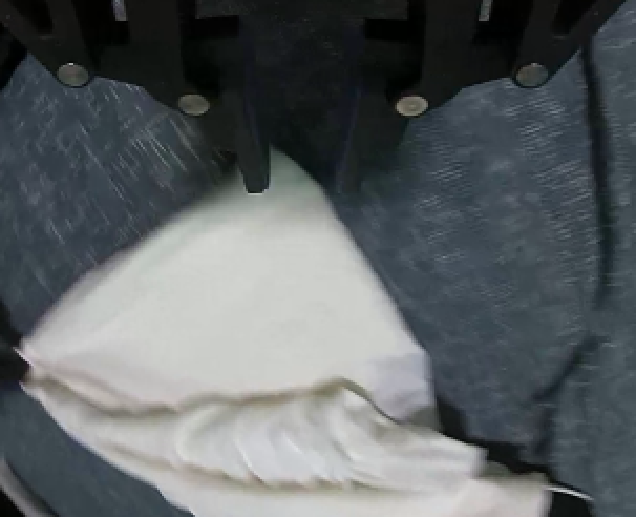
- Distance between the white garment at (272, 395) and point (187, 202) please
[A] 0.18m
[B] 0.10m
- B
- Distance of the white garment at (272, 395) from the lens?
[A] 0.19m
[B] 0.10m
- A
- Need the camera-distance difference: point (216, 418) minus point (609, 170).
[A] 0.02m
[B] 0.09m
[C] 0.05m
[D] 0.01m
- C
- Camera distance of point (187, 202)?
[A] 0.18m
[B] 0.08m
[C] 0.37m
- A
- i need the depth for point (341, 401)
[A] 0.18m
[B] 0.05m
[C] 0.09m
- A
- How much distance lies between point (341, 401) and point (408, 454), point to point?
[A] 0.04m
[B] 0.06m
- A
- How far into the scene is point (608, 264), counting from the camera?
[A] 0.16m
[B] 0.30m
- A
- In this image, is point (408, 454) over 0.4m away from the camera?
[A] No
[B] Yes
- A
